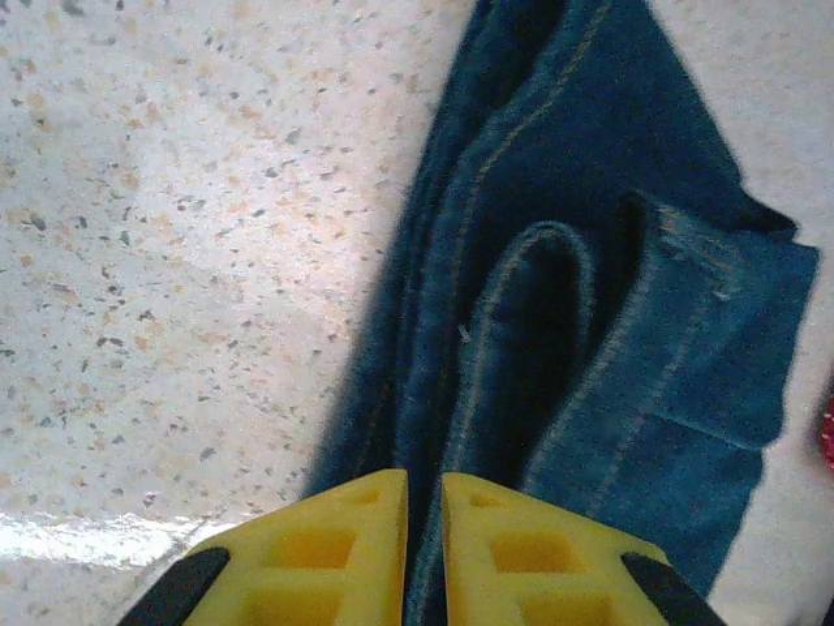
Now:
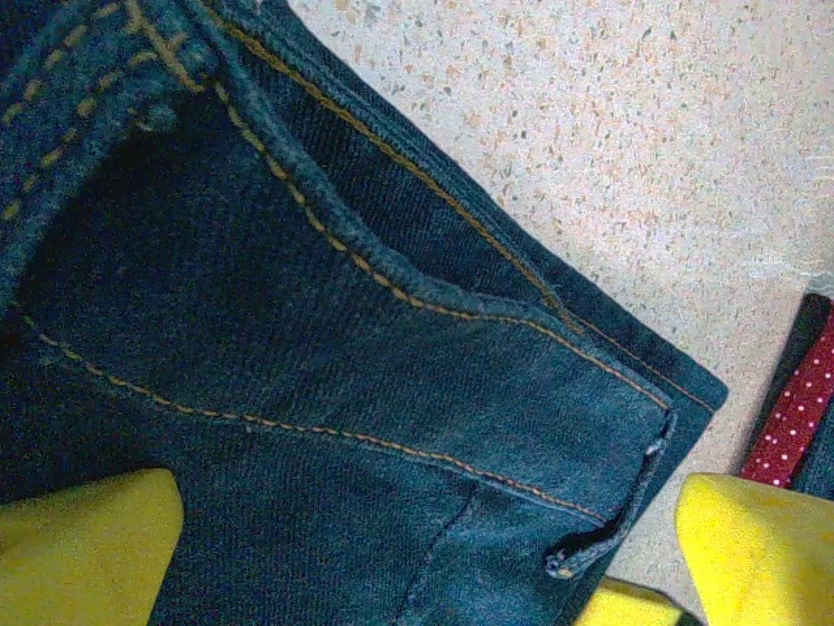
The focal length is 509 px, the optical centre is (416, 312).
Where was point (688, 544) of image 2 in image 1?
on the gripper
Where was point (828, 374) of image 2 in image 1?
out of view
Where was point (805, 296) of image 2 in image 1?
out of view
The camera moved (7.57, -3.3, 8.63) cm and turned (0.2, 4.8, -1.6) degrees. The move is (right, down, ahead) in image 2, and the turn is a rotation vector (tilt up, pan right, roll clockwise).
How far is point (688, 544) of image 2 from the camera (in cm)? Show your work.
Same point in image 1: it moves with the camera, so can't triangulate
Depth by eye ≈ 9.0 cm
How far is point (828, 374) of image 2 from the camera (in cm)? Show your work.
Same point in image 1: out of view, so can't triangulate
Depth by eye ≈ 34.9 cm
